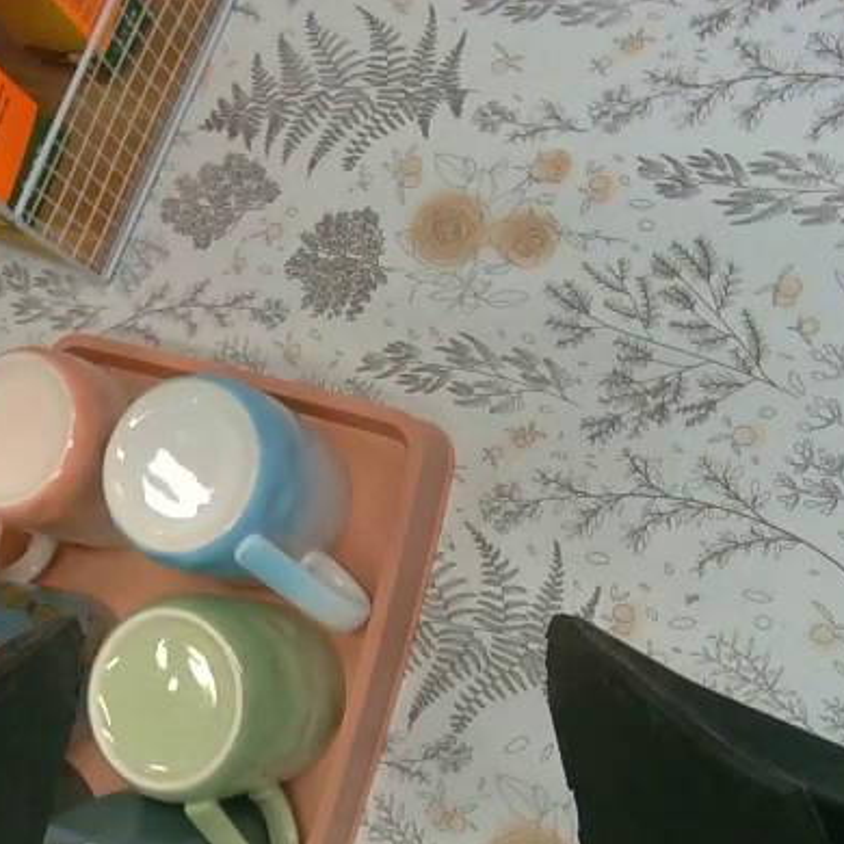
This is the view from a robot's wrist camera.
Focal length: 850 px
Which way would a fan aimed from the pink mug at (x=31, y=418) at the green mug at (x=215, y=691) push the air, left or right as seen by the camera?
Right.
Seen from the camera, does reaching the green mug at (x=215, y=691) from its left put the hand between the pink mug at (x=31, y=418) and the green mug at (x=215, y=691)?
Yes.
